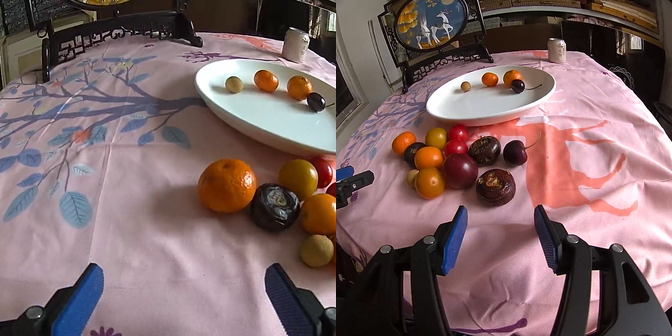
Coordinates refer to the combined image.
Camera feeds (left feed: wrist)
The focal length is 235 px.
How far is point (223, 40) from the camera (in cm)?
55.4
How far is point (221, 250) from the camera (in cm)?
16.4
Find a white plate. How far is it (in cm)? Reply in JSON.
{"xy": [328, 131], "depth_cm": 25.9}
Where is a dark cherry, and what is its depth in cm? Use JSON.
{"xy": [317, 102], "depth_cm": 27.7}
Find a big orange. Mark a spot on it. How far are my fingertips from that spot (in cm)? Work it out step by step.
Where the fingertips would meet: pixel (182, 263), depth: about 13.1 cm
Big orange: pixel (227, 186), depth: about 16.1 cm
Ahead = object depth - fingertip depth = 16.1 - 13.1 = 3.0 cm
Right of the fingertips: about 3.1 cm
Down from the fingertips: about -4.5 cm
Distance = sqrt(ahead^2 + right^2 + down^2) = sqrt(3.0^2 + 3.1^2 + (-4.5)^2) = 6.2 cm
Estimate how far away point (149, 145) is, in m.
0.23
